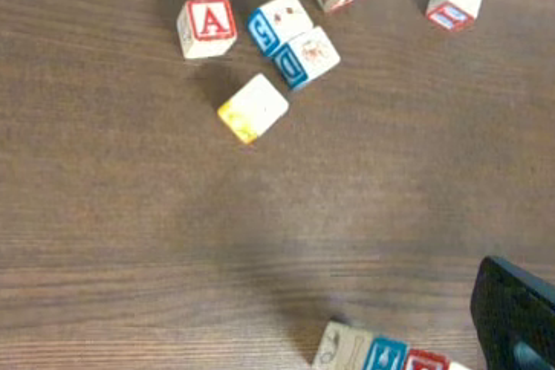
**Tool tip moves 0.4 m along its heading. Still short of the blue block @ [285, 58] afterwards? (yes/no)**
No

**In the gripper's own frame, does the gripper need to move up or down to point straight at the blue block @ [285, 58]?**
Down

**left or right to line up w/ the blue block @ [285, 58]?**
Right

